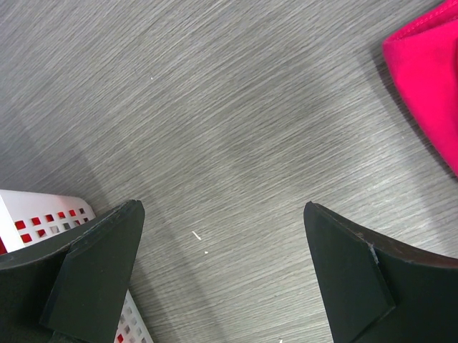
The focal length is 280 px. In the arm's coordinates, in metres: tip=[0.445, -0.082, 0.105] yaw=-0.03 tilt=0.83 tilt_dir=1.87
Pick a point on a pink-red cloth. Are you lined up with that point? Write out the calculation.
Pink-red cloth: pixel (420, 55)
Going straight down, the gripper lands at: (259, 184)
Gap right in the image ≈ 0.101 m
Gap up in the image ≈ 0.085 m
Image right, in the arm's axes = (cos(yaw), sin(yaw)) = (cos(-0.03), sin(-0.03)) = (1.000, -0.030)
Image up, in the arm's axes = (-sin(yaw), cos(yaw)) = (0.030, 1.000)
Move = gap right × image right + gap up × image up = 0.101 × (1.000, -0.030) + 0.085 × (0.030, 1.000) = (0.104, 0.082) m
Goal = tip + move = (0.445, -0.082) + (0.104, 0.082) = (0.549, 0.000) m
Distance to move = √(0.104² + 0.082²) = 0.132 m
Lined up (within 0.02 m)? 0.132 ≥ 0.02, so no
